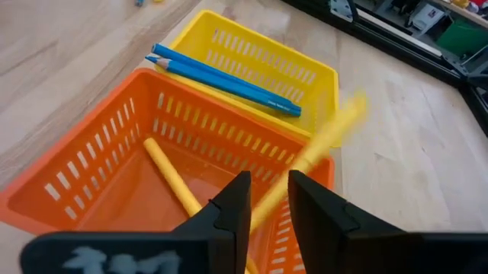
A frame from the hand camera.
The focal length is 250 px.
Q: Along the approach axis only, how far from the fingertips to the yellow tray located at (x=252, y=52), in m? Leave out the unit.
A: 0.177
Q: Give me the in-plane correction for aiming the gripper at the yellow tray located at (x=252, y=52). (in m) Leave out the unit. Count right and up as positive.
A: [-0.004, 0.049]
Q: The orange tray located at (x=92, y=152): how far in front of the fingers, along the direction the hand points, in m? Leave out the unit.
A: 0.033
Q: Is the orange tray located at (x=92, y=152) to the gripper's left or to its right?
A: left
